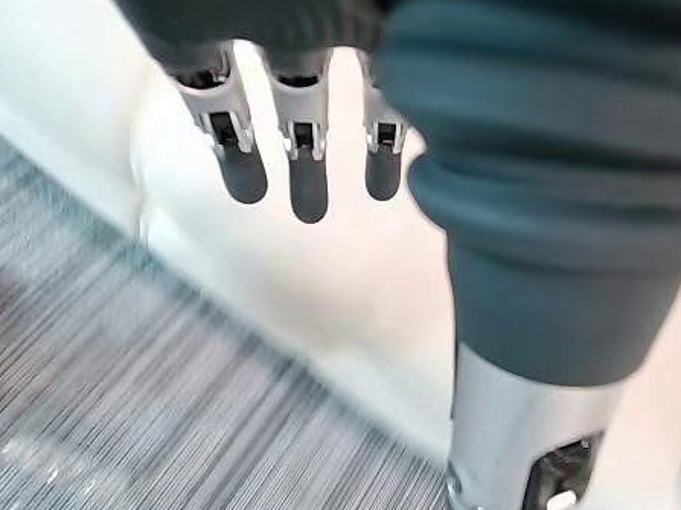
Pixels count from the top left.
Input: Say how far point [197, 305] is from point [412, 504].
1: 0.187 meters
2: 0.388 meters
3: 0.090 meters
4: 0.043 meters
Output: 2: 0.388 meters
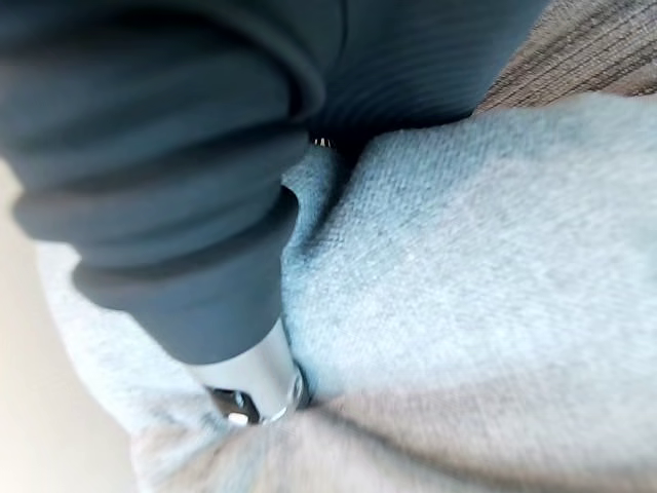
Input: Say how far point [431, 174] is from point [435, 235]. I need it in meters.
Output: 0.015 meters.
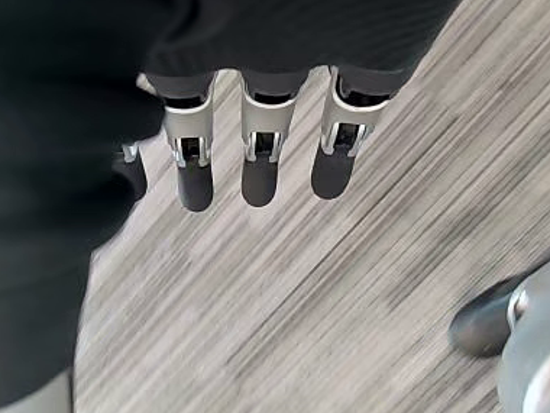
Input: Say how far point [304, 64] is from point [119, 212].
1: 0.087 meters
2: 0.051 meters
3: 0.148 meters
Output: 2: 0.051 meters
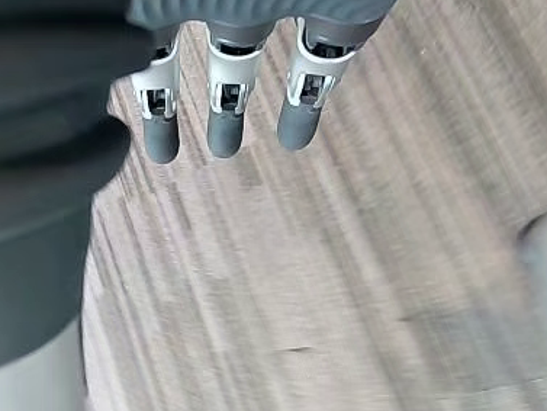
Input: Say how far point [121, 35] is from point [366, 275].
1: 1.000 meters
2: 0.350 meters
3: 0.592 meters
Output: 3: 0.592 meters
